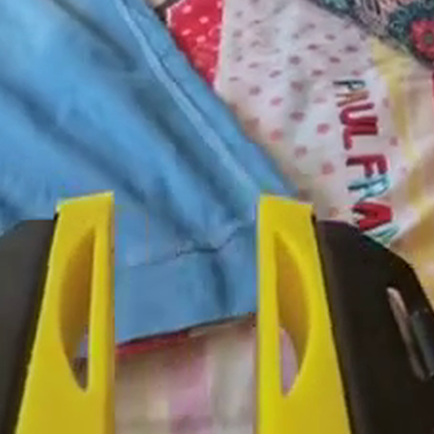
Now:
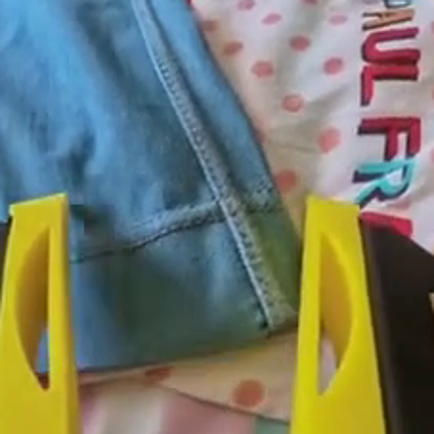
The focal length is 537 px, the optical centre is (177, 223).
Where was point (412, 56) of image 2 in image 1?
[372, 120]
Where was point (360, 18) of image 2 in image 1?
[334, 98]
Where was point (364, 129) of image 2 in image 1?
[350, 162]
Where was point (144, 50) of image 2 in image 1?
[187, 123]
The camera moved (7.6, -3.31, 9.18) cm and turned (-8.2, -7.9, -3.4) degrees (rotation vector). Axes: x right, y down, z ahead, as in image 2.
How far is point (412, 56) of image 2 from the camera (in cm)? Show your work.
Same point in image 1: (372, 120)
Lens distortion: too large to triangulate
Estimated depth ≈ 20.0 cm
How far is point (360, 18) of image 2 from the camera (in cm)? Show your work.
Same point in image 1: (334, 98)
Lens distortion: too large to triangulate
Estimated depth ≈ 21.9 cm
